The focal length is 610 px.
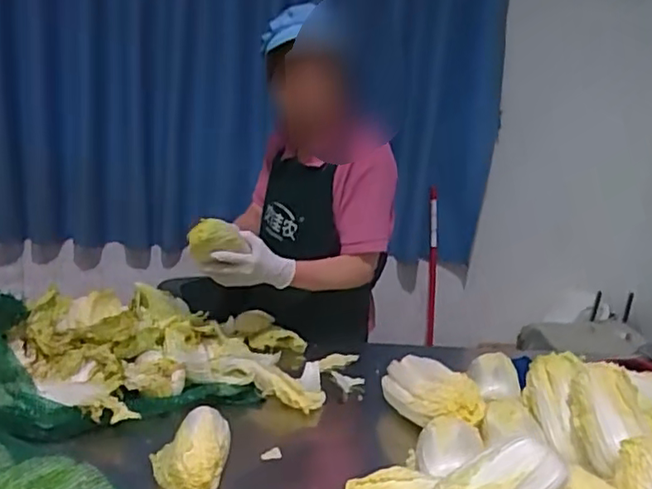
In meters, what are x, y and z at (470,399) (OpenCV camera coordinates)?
(0.235, 0.252, 1.012)

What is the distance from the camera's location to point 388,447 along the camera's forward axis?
43.78 inches

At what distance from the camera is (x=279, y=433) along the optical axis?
1.112 m

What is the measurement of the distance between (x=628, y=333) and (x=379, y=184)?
42.15 inches

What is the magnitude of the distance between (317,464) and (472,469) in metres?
0.467

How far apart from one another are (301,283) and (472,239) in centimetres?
106.2

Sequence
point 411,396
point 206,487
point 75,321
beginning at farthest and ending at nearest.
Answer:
point 75,321 > point 411,396 > point 206,487

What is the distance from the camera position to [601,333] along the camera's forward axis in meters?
1.933

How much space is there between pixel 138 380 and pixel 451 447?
53.3cm

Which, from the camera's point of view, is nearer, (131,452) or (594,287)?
(131,452)

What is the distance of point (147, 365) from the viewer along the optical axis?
3.533 feet

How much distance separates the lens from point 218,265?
1114 mm

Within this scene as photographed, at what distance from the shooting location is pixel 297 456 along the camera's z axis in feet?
3.836

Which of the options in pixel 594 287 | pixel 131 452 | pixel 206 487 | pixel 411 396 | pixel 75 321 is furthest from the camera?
pixel 594 287

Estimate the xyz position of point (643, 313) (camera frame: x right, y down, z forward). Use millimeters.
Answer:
(1066, 233, 2109)

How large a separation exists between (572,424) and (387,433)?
0.332 metres

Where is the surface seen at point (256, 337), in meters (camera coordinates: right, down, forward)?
(-0.147, 0.196, 1.284)

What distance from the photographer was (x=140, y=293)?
3.937 feet

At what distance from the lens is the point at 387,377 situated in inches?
45.02

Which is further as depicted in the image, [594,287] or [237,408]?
[594,287]

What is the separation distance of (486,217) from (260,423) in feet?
4.314

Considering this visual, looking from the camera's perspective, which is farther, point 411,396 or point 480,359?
point 480,359

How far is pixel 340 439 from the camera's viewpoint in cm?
115.3
